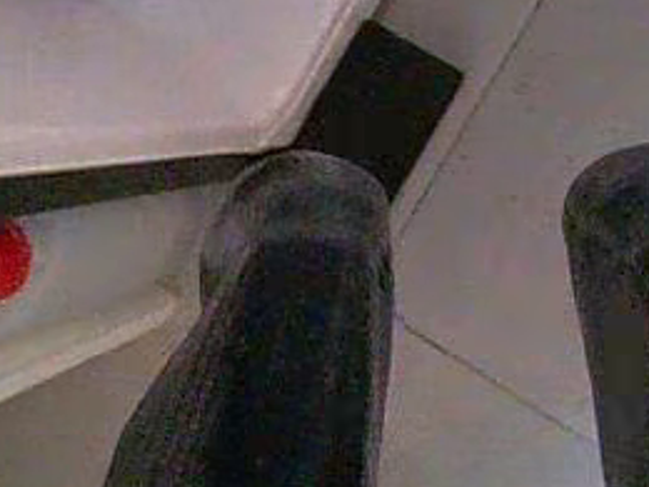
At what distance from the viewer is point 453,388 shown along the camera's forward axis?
0.68 metres

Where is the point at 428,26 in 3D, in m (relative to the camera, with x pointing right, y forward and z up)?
(0.066, 0.636, 0.138)

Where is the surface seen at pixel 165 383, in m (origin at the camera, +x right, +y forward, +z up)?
(-0.010, 0.070, -0.009)

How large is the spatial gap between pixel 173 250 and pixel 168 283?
2.4 centimetres

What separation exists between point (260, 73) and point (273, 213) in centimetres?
51.1

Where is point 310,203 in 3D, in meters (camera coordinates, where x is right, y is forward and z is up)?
(-0.001, 0.092, 0.004)

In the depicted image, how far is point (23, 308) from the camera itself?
21.25 inches

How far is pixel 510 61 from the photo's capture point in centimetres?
62.7

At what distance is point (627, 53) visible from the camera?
60.6cm

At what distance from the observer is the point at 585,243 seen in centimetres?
9.5

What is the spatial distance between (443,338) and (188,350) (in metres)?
0.61

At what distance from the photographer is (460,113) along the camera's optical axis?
640mm

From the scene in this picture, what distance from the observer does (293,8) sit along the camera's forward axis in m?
0.58

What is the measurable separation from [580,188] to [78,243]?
0.47 metres

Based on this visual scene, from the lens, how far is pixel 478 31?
0.63 m

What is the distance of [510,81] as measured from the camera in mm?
630

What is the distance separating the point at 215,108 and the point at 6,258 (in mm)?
130
